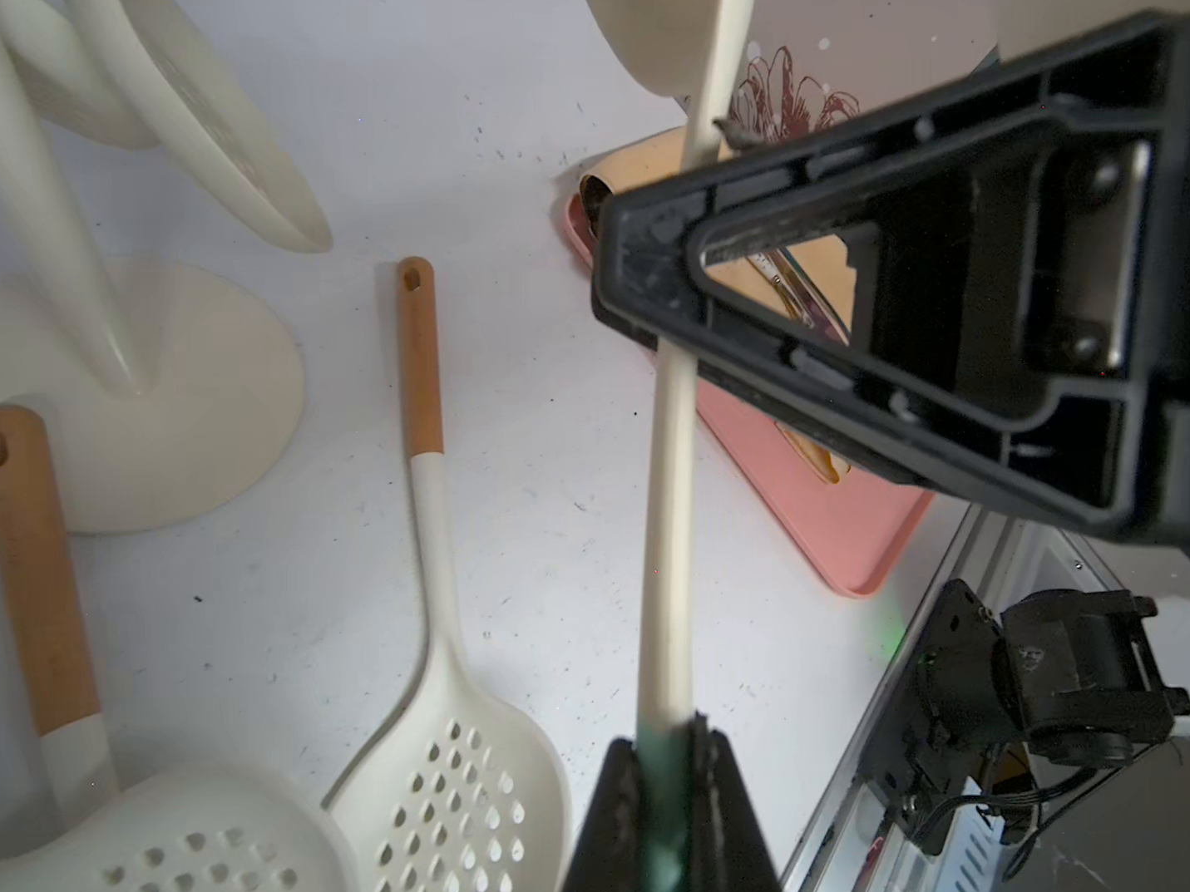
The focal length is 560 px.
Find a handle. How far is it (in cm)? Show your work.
Location: (8, 432)
Opposite edges: (1, 407), (83, 814)
Apparent size = √((83 − 1)² + (814 − 407)²) = 415 px
Actual size ≈ 15.4 cm
Depth = focal length × actual size / apparent size = 560 × 15.4 / 415 = 20.8 cm
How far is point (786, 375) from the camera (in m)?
0.081
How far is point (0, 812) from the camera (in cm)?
19.8
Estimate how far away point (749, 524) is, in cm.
41.4
